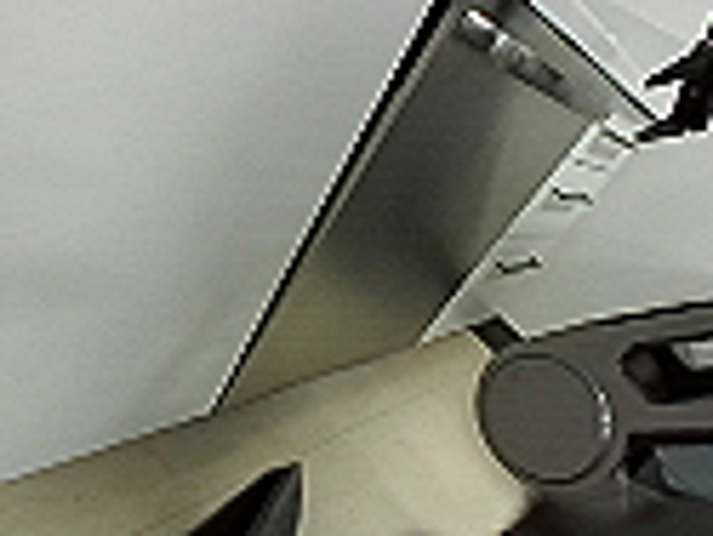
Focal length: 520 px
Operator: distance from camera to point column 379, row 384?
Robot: approx. 1.328 meters
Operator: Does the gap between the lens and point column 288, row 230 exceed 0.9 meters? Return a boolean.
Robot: false
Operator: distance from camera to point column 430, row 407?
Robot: approx. 1.357 meters
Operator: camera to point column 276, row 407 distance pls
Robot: approx. 1.096 meters
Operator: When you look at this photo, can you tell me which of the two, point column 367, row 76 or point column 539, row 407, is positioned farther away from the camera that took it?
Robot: point column 367, row 76
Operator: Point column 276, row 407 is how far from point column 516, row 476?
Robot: approx. 0.731 meters
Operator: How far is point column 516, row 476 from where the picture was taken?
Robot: approx. 0.441 meters
